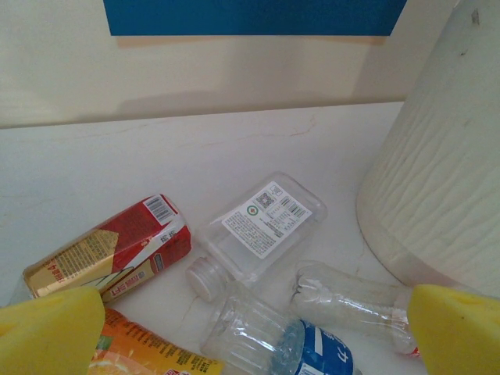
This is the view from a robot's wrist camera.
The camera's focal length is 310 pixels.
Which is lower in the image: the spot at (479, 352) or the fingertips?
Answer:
the spot at (479, 352)
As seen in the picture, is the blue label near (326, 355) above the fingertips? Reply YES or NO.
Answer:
NO
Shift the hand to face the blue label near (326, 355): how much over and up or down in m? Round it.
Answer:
right: 0.06, down: 0.15
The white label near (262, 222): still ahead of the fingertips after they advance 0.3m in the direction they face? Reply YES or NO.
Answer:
NO
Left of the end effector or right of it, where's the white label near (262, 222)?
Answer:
right
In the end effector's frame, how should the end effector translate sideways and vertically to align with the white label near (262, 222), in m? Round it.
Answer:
right: 0.01, down: 0.10
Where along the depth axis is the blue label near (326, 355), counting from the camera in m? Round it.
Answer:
0.24
